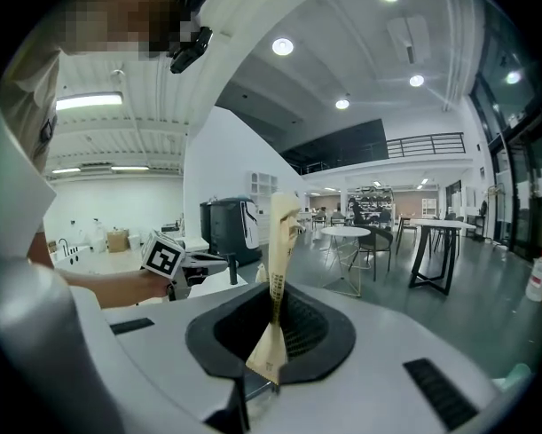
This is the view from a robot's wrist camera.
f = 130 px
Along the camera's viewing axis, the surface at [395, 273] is 1.35 meters out.
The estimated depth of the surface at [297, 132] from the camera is 7.07 meters.
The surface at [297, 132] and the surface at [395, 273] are 8.16 meters apart.
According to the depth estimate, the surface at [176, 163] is 3.71 meters from the camera.
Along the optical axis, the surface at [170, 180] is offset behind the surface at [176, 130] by 2.23 meters.
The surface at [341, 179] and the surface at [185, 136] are 6.16 meters apart.
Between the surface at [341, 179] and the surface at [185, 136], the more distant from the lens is the surface at [341, 179].
